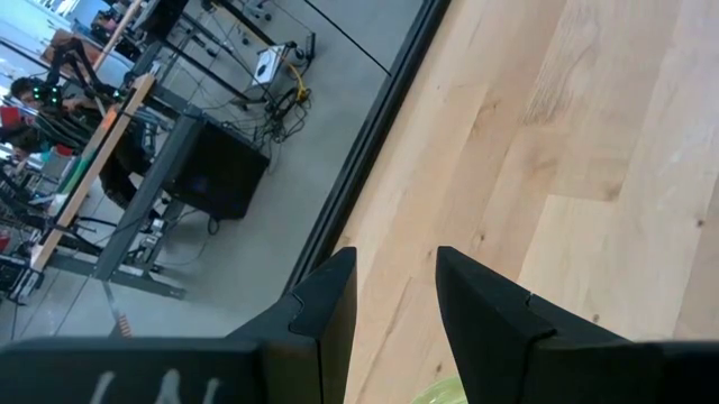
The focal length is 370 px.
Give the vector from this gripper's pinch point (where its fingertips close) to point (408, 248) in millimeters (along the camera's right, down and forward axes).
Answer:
(34, 22, 244)

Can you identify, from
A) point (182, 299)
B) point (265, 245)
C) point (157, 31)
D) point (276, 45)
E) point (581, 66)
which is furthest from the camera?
point (276, 45)

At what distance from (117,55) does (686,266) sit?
162.45 inches

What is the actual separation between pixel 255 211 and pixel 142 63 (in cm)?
137.9

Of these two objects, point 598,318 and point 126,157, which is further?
point 126,157

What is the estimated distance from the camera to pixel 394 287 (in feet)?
1.13

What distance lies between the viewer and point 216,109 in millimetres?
3233

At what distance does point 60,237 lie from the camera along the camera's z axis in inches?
79.17

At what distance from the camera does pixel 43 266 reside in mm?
1976

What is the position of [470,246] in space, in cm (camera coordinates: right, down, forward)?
(9.2, 3.4, 31.1)

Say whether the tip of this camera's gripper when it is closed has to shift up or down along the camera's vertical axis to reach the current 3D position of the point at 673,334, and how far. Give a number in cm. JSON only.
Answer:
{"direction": "down", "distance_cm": 5.4}

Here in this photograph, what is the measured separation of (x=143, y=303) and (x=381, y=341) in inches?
128.06

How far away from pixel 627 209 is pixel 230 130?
2.42m

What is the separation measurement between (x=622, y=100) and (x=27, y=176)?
3.25 m

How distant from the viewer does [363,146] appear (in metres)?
0.45

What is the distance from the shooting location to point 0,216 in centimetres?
222.9

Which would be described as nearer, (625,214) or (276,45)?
(625,214)

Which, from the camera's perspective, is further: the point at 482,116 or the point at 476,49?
the point at 476,49

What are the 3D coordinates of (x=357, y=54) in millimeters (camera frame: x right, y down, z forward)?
(-31, -996, 2381)

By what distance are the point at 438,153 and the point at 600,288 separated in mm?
195

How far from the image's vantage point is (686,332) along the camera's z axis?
0.664 feet

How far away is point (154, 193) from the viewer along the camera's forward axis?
2131 mm

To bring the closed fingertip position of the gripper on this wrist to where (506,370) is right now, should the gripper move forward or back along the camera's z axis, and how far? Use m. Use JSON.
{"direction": "back", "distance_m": 0.043}

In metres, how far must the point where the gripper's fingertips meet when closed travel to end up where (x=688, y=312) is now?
0.20

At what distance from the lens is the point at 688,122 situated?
0.24 m

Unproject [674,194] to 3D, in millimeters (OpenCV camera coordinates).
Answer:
(202, -7, 233)

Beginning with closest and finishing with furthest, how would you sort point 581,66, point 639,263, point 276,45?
point 639,263, point 581,66, point 276,45
